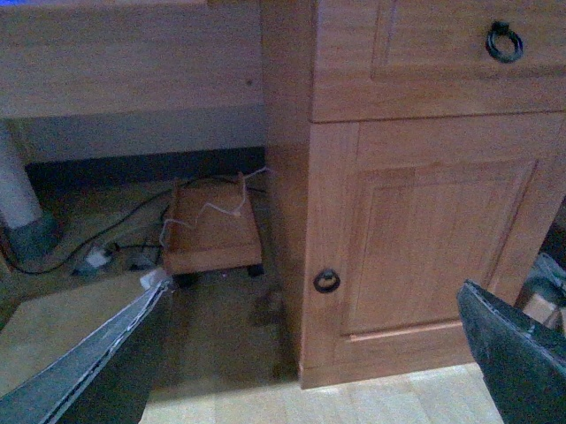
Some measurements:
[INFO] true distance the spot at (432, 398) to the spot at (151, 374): 77.8cm
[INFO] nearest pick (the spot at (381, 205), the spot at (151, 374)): the spot at (151, 374)
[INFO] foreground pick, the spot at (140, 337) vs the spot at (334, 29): the spot at (140, 337)
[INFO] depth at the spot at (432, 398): 70.8cm
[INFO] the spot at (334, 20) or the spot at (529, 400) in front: the spot at (529, 400)
